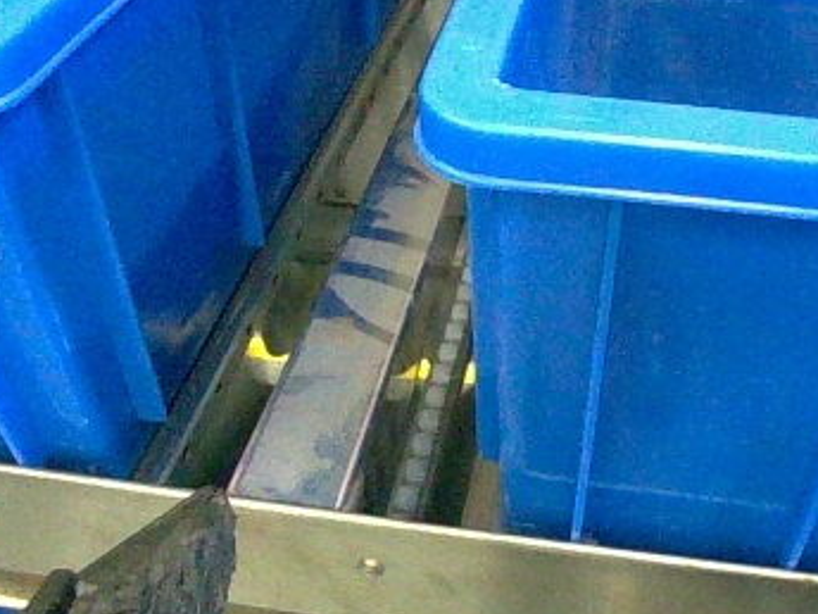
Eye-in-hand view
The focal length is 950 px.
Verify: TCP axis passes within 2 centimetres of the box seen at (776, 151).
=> No
